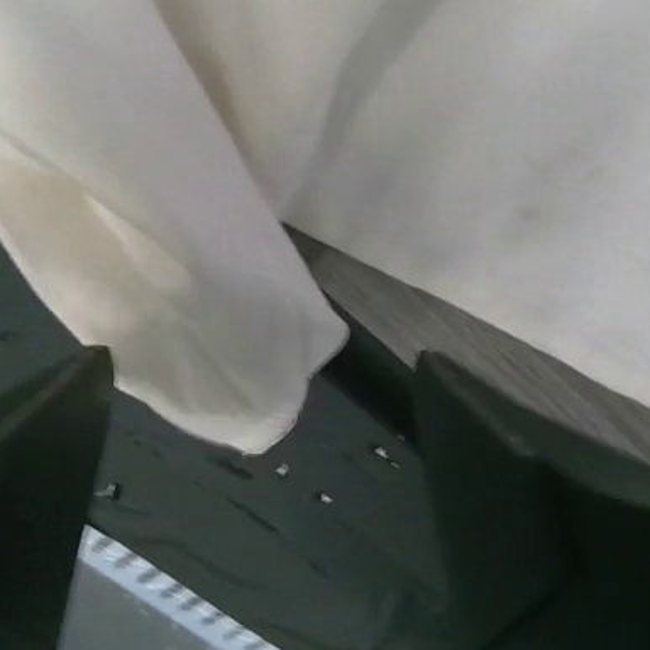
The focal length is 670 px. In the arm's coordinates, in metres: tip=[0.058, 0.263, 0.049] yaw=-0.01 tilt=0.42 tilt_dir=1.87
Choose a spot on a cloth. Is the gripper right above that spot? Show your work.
Cloth: pixel (523, 90)
Going straight down, the gripper lands at: (265, 340)
Error right in the image ≈ 0.055 m
Error up in the image ≈ 0.055 m
Image right, in the arm's axes = (cos(yaw), sin(yaw)) = (cos(-0.01), sin(-0.01)) = (1.000, -0.010)
Image up, in the arm's axes = (-sin(yaw), cos(yaw)) = (0.010, 1.000)
Move = error right × image right + error up × image up = 0.055 × (1.000, -0.010) + 0.055 × (0.010, 1.000) = (0.056, 0.054) m
Goal = tip + move = (0.058, 0.263) + (0.056, 0.054) = (0.114, 0.317) m
Distance to move = √(0.056² + 0.054²) = 0.078 m
Lined up (within 0.02 m)? 0.078 ≥ 0.02, so no
